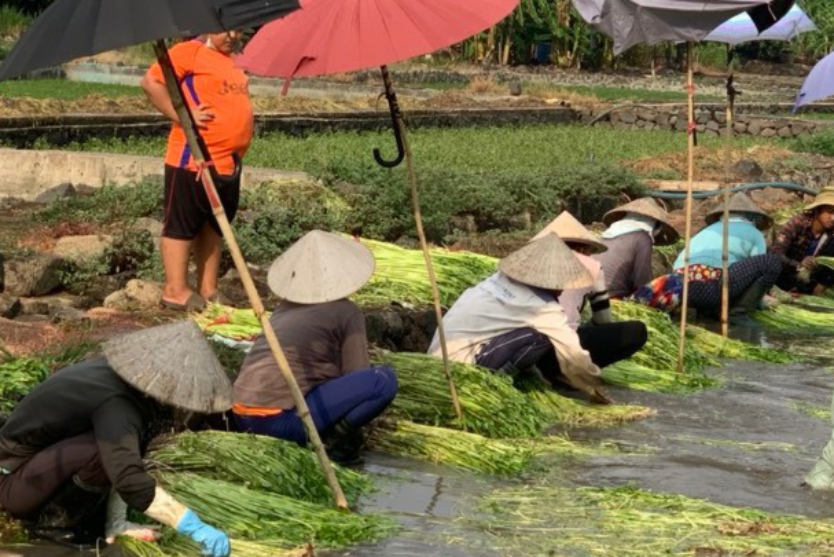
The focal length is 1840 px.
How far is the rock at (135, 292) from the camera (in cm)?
972.7
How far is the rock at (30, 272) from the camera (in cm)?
988.3
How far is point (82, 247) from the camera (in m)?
10.602
